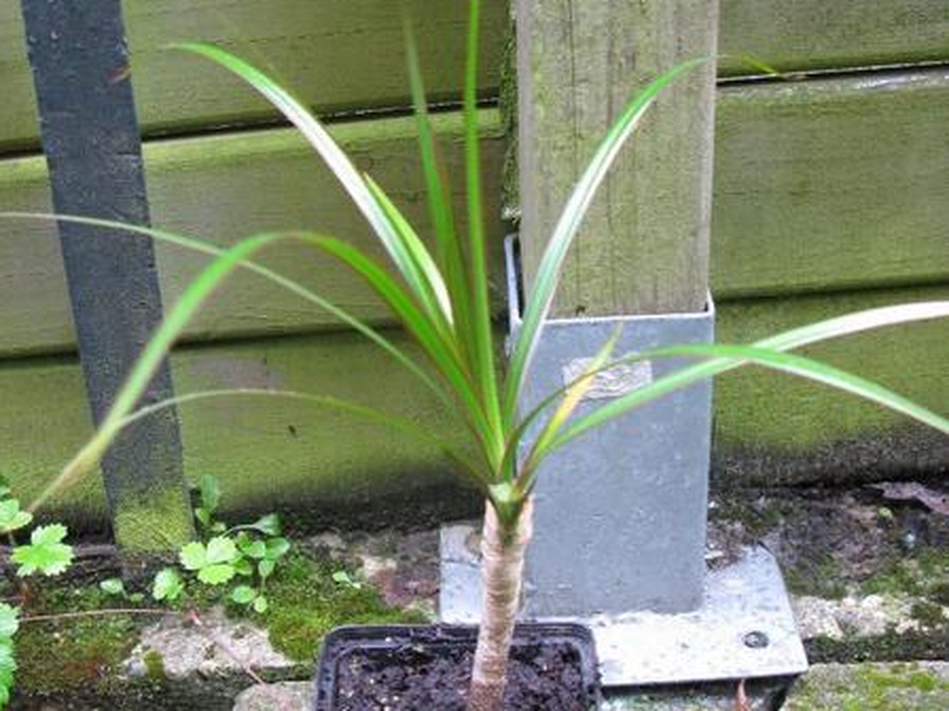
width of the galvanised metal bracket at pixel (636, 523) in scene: 122 millimetres
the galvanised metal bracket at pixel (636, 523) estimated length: 204 millimetres
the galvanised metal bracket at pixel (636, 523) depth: 836 millimetres
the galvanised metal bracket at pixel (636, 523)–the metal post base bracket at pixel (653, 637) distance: 51 millimetres
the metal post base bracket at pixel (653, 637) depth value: 843 millimetres
